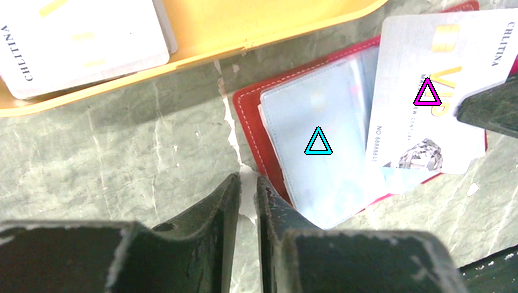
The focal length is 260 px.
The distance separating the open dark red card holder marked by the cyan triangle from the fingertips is 1.8 inches.
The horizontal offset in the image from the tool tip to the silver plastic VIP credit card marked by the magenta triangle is 3.6 inches right.
